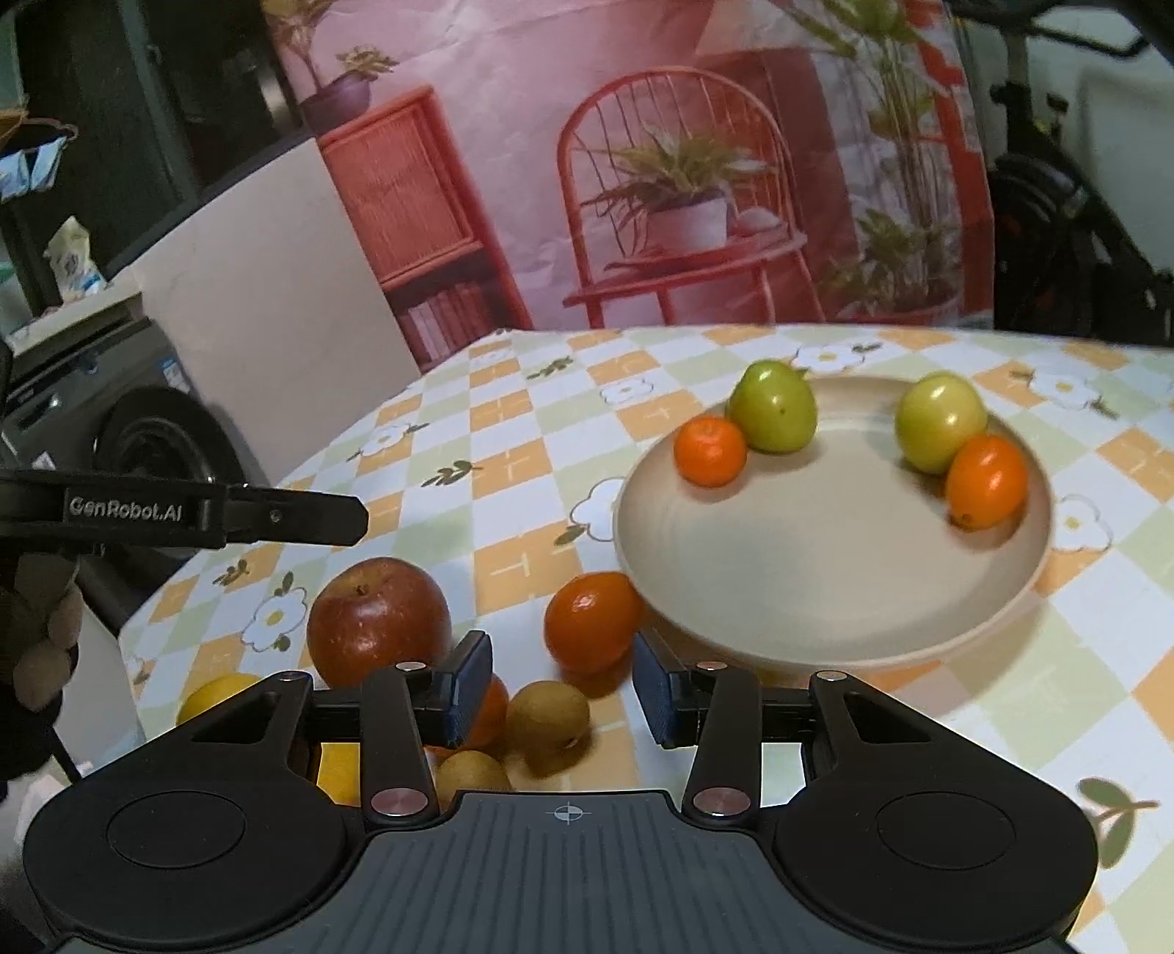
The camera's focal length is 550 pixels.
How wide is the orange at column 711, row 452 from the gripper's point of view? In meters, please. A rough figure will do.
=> The breadth of the orange at column 711, row 452 is about 0.04 m.
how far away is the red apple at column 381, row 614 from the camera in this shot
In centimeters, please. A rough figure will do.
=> The range from the camera to the red apple at column 381, row 614 is 20 cm.
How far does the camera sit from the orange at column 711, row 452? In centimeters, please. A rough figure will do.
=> The orange at column 711, row 452 appears at a camera distance of 26 cm.
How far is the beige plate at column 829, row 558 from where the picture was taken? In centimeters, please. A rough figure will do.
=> The beige plate at column 829, row 558 has a depth from the camera of 21 cm.
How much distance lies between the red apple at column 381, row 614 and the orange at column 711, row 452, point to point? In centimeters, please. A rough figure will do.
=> The distance of the red apple at column 381, row 614 from the orange at column 711, row 452 is about 17 cm.
